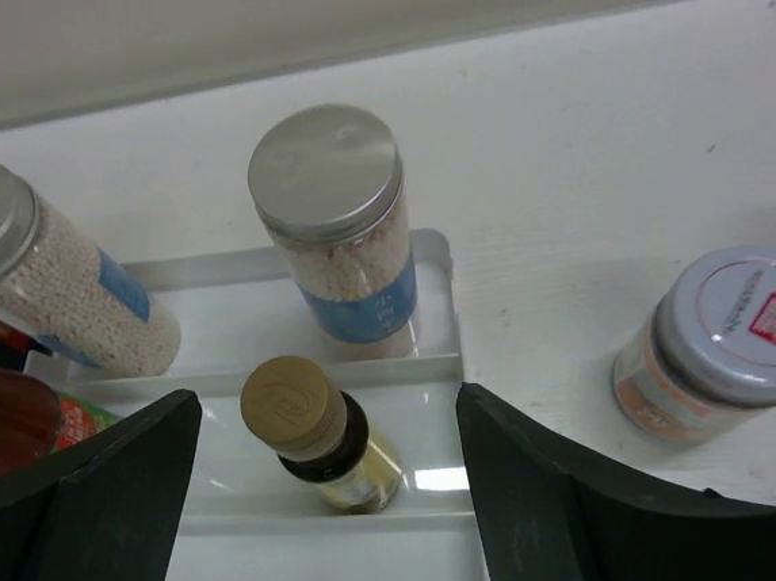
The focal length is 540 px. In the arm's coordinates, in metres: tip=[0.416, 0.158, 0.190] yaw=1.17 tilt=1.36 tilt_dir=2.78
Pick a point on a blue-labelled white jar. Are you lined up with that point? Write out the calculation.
Blue-labelled white jar: at (325, 169)
Going straight down, the gripper lands at: (346, 425)
Error right in the picture ≈ -0.001 m
Error up in the picture ≈ 0.091 m
Picture right, in the arm's axes = (cos(yaw), sin(yaw)) = (cos(1.17), sin(1.17)) = (0.390, 0.921)
Picture up, in the arm's axes = (-sin(yaw), cos(yaw)) = (-0.921, 0.390)
Move = error right * picture right + error up * picture up = -0.001 * (0.390, 0.921) + 0.091 * (-0.921, 0.390) = (-0.084, 0.035) m
Goal = tip + move = (0.416, 0.158) + (-0.084, 0.035) = (0.332, 0.193) m
Length of the move = sqrt((-0.084)^2 + 0.035^2) = 0.091 m
Lined up (within 0.02 m)? 0.091 >= 0.02, so no
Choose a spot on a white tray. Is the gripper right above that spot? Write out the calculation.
White tray: at (271, 569)
Going straight down, the gripper lands at: (346, 425)
Error right in the picture ≈ -0.071 m
Error up in the picture ≈ -0.032 m
Picture right, in the arm's axes = (cos(yaw), sin(yaw)) = (cos(1.17), sin(1.17)) = (0.390, 0.921)
Picture up, in the arm's axes = (-sin(yaw), cos(yaw)) = (-0.921, 0.390)
Move = error right * picture right + error up * picture up = -0.071 * (0.390, 0.921) + (-0.032) * (-0.921, 0.390) = (0.002, -0.078) m
Goal = tip + move = (0.416, 0.158) + (0.002, -0.078) = (0.418, 0.080) m
Length of the move = sqrt(0.002^2 + (-0.078)^2) = 0.078 m
Lined up (within 0.02 m)? 0.078 >= 0.02, so no
